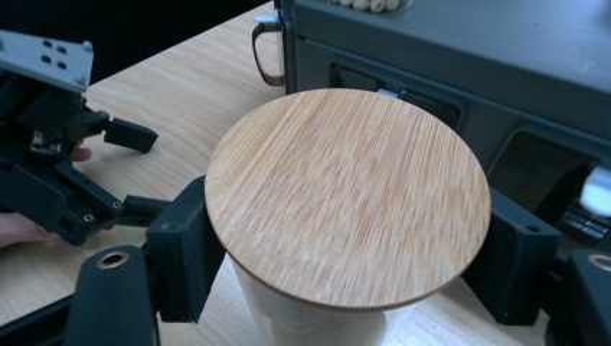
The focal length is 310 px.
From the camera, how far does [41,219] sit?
0.554ft

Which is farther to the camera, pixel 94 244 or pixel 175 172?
pixel 175 172

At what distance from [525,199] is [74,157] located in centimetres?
31.3

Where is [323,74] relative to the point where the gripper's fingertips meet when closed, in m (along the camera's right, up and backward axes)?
(0.002, 0.068, -0.082)

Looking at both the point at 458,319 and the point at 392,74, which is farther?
the point at 458,319

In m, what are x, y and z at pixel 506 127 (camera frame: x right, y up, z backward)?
(0.093, 0.021, -0.145)

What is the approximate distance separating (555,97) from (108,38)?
1201mm

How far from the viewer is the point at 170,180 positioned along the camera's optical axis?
267 mm

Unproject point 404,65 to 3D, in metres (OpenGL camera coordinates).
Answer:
(0.051, 0.055, -0.160)

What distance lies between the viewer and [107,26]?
0.976 m

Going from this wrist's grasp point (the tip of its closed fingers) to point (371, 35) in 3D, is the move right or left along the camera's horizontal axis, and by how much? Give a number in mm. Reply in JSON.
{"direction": "right", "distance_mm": 25}

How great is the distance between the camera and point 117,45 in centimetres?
102.5

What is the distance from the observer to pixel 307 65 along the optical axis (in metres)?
0.199

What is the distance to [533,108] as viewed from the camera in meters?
0.134

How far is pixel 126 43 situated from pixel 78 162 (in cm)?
96.1

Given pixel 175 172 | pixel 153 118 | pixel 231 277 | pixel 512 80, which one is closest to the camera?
pixel 512 80

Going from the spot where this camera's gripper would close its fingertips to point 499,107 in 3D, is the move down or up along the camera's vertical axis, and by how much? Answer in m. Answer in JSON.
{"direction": "up", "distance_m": 0.037}

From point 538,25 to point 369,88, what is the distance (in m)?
0.126

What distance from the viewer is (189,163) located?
11.04 inches

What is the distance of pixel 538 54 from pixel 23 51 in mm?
269

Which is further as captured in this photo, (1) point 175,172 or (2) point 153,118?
(2) point 153,118

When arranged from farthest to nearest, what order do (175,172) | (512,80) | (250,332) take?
(175,172) > (250,332) > (512,80)

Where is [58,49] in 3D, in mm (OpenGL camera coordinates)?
(-137, 69, -173)

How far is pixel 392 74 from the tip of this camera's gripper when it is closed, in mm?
86

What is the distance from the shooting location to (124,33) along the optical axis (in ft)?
3.385

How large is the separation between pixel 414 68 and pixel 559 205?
92 mm

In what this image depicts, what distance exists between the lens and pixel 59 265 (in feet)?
0.705
